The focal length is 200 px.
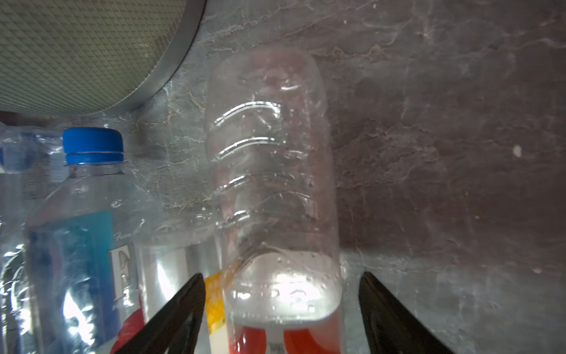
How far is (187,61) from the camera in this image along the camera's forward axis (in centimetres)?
15.2

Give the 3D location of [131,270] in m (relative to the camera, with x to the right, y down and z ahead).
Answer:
(-0.095, 0.058, 0.128)

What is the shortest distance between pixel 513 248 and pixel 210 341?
17.8cm

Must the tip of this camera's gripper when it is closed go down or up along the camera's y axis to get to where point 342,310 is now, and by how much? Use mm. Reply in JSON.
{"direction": "down", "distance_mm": 39}

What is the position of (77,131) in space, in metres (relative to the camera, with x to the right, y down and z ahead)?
(-0.127, -0.025, 0.124)

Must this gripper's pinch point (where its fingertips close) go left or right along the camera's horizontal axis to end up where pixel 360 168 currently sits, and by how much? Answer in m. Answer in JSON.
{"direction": "right", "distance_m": 0.053}

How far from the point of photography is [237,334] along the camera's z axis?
0.09 metres

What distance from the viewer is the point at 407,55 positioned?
12.0cm

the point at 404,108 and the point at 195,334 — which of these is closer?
the point at 195,334

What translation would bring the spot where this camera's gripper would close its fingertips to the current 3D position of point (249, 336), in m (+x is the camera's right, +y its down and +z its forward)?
(-0.014, 0.016, -0.008)

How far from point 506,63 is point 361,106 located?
0.254 ft

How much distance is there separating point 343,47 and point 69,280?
0.689 feet

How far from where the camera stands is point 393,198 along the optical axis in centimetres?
12.7

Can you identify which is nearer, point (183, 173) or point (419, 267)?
point (419, 267)

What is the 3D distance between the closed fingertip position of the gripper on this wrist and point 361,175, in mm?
81

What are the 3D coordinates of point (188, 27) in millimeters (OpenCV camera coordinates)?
(-65, -98, 143)

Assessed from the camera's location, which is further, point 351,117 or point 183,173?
point 183,173

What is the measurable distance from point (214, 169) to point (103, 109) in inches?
3.87

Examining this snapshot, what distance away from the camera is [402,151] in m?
0.12

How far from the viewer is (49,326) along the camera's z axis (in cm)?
11.6

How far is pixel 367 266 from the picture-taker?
13.4cm

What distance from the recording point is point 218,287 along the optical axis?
107mm

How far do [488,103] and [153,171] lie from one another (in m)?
0.23

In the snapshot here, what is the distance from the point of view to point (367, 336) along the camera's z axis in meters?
0.09
